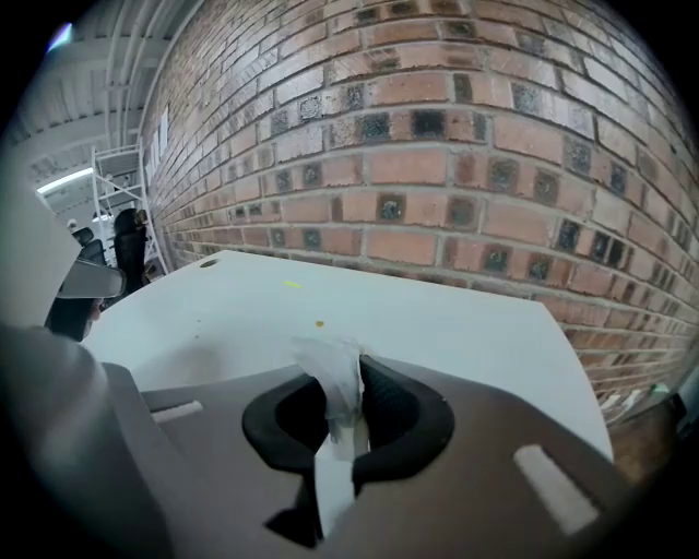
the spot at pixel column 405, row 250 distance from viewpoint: 255mm
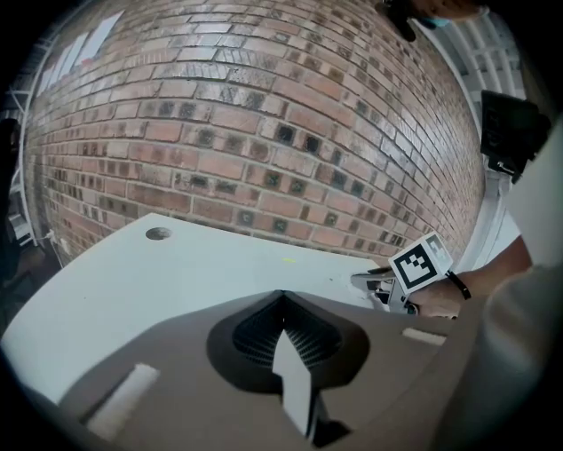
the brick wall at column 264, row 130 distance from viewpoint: 288mm
